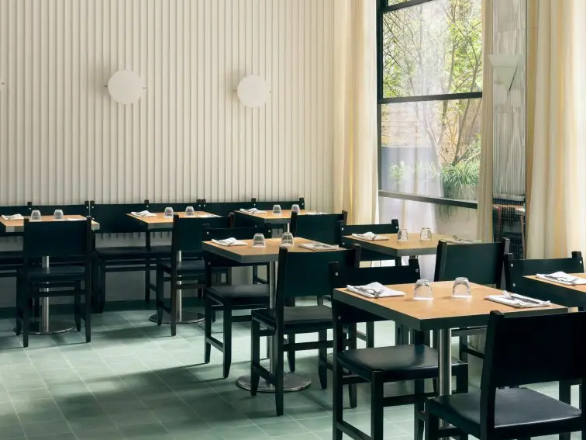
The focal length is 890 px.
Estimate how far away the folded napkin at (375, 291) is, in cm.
382.0
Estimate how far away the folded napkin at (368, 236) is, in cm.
612.9
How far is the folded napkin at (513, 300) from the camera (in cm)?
367.1
